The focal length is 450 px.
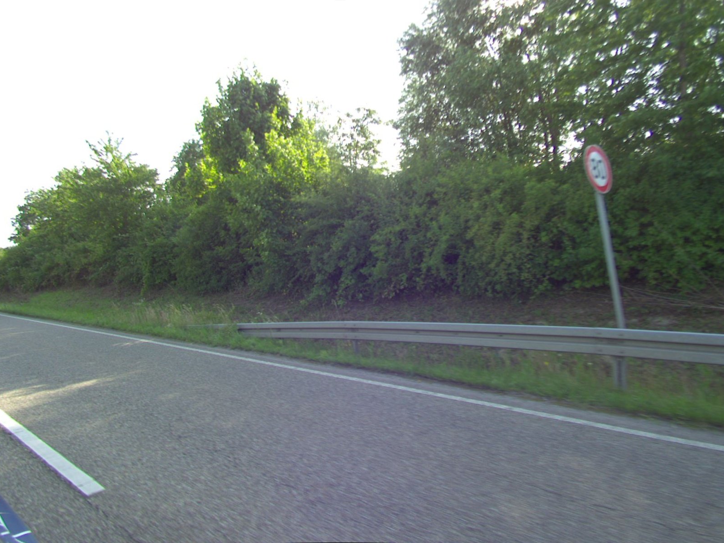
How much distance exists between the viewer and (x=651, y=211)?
29.3 feet

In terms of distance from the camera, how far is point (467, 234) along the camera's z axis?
10.2 meters

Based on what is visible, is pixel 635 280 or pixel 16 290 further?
pixel 16 290

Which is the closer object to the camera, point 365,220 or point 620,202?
point 620,202

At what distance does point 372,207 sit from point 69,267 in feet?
83.7

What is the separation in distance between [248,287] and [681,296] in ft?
42.8

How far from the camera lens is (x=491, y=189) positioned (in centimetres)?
1039

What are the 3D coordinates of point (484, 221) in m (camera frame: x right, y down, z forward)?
(2.55, -1.01, 9.56)

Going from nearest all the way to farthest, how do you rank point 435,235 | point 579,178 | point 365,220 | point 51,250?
point 579,178
point 435,235
point 365,220
point 51,250

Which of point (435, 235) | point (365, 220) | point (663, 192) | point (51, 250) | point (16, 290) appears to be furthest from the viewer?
point (16, 290)

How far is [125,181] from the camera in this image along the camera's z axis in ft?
77.8

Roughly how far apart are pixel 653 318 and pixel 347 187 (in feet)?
30.5

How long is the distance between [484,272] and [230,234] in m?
10.2

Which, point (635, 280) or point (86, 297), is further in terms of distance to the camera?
point (86, 297)

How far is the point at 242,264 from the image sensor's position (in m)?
16.5

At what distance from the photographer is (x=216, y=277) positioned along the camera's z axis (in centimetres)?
1750

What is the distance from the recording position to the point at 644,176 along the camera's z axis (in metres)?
9.11

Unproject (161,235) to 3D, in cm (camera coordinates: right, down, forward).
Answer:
(-972, -171, 2147)

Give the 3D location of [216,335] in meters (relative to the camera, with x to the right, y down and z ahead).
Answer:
(-3.22, 1.38, 9.87)

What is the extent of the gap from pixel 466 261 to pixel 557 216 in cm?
292

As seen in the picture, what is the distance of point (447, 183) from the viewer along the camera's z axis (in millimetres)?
12045

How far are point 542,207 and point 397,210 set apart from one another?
373cm

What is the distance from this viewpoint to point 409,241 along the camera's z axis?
39.3 feet
